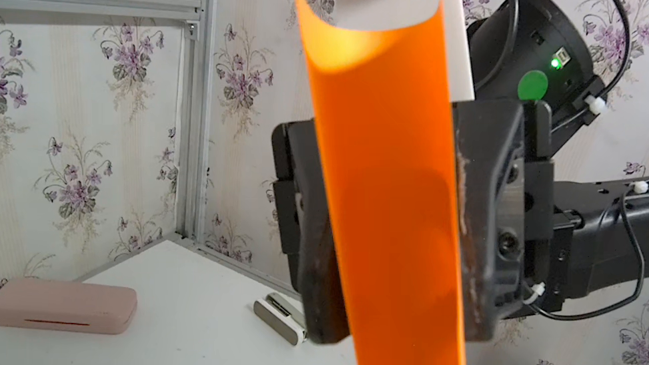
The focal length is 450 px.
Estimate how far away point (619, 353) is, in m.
0.741
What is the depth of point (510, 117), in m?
0.125
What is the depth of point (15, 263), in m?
0.632
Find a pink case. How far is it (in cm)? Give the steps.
Pixel: (32, 303)
Edge pixels: (61, 329), (65, 281)
Apparent span = sqrt((65 - 61)**2 + (329 - 281)**2) = 48 px
Physical span ~ 6.8 cm
Depth = focal length * physical span / apparent span = 450 * 6.8 / 48 = 63.8 cm
